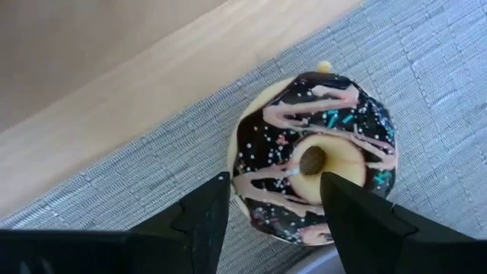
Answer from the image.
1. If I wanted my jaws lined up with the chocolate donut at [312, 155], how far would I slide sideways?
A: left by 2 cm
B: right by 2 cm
B
